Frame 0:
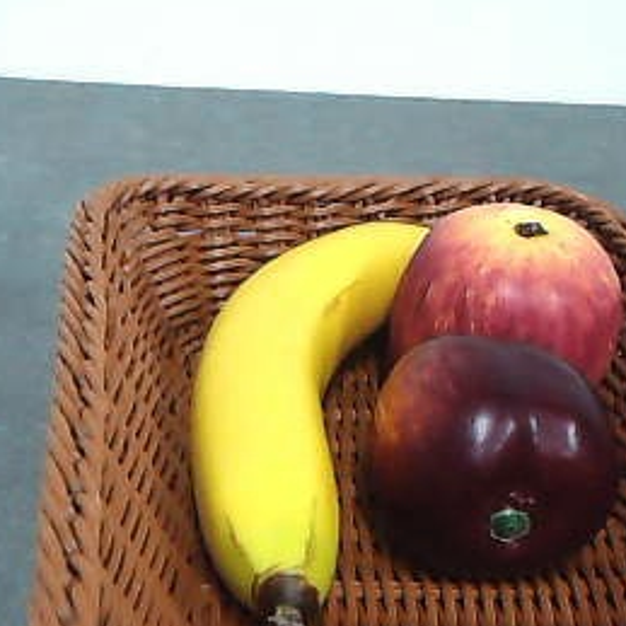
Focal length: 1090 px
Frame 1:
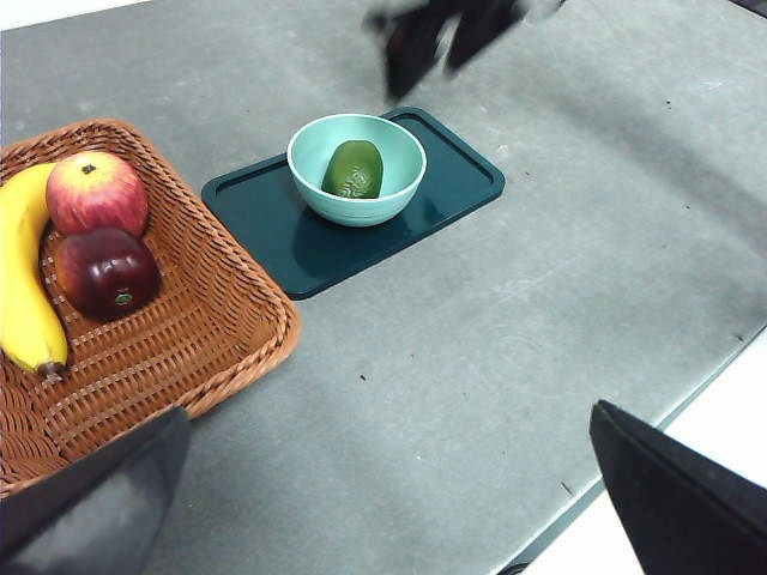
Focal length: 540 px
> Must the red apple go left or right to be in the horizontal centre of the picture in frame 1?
right
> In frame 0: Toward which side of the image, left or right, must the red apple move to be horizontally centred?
left
